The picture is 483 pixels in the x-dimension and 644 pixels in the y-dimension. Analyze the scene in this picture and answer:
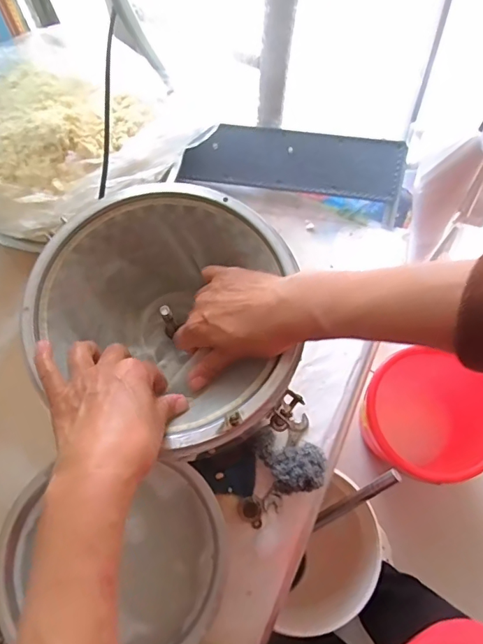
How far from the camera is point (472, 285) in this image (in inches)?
10.24

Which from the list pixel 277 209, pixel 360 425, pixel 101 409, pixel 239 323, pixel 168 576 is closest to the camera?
pixel 101 409

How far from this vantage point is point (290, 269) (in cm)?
40.4

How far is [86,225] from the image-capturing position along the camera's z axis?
0.426 meters

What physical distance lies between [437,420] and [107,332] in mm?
992

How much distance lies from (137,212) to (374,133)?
23.79 inches

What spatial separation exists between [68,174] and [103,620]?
655 millimetres

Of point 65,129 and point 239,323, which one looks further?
point 65,129

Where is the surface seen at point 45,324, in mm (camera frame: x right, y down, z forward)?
(-165, 2, 398)

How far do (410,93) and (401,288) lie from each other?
62.0 centimetres

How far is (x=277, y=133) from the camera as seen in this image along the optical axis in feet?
2.841

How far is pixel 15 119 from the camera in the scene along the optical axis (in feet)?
2.632

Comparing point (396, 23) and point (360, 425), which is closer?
point (396, 23)

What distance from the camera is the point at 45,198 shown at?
708 millimetres

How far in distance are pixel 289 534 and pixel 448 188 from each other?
0.594 metres

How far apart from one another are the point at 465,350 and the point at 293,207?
69.9 cm

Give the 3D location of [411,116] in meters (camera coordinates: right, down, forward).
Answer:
(0.287, -0.347, 0.800)

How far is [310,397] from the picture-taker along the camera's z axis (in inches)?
31.82

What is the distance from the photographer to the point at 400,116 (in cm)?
80.9

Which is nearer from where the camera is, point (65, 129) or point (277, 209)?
point (65, 129)

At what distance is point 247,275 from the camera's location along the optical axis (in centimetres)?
40.0

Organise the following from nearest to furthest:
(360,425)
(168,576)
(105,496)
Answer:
(105,496) → (168,576) → (360,425)

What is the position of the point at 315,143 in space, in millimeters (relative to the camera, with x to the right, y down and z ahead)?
(135, -327, 864)
